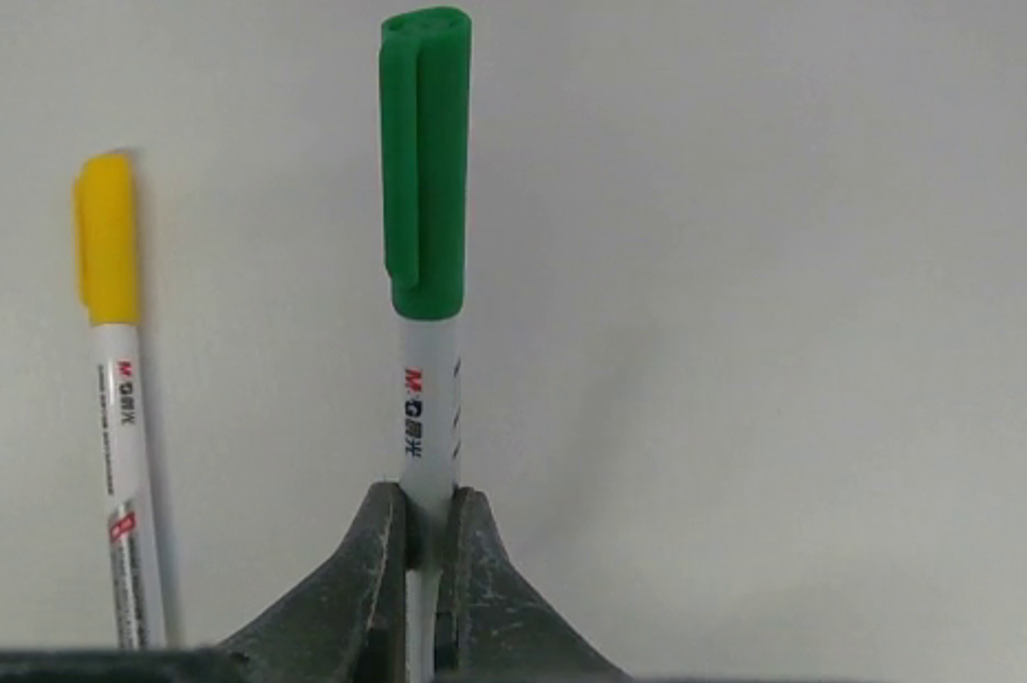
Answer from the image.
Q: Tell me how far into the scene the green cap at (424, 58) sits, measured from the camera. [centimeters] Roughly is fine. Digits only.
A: 11
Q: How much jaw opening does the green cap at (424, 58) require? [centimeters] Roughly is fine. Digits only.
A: 1
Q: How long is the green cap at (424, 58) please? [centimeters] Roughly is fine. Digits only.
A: 4
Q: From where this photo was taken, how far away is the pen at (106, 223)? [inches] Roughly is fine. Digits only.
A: 8
